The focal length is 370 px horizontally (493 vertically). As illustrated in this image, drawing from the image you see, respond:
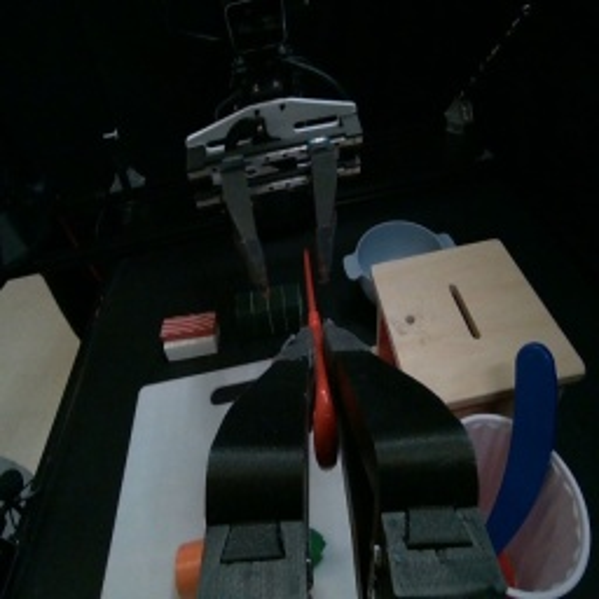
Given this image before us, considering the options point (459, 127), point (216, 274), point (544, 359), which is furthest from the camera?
point (459, 127)

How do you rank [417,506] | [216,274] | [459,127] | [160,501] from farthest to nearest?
[459,127] > [216,274] > [160,501] > [417,506]

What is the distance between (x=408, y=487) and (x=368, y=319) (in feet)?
1.547

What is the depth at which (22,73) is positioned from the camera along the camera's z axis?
2.329 feet

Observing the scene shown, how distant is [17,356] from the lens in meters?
1.531

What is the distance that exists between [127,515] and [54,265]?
0.484 meters

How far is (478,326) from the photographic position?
1.164ft

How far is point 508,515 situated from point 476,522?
10.62 inches

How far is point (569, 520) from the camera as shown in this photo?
0.846ft

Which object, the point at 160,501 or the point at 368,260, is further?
the point at 368,260

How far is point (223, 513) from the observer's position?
2.81 inches

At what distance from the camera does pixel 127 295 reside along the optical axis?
0.646 meters

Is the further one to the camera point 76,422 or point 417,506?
point 76,422

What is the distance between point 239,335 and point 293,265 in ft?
0.475

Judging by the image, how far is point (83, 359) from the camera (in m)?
0.564

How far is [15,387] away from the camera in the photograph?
1.424 meters

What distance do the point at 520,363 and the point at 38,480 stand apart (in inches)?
20.84

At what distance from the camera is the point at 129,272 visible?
688mm

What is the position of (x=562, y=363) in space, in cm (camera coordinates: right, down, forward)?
(23.1, 4.1, 31.8)

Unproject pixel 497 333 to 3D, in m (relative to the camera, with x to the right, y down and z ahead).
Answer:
(0.189, 0.023, 0.347)

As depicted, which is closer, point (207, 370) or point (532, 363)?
point (532, 363)

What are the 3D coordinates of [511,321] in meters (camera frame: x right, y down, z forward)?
(0.205, 0.015, 0.352)

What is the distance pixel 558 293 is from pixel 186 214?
0.680 metres
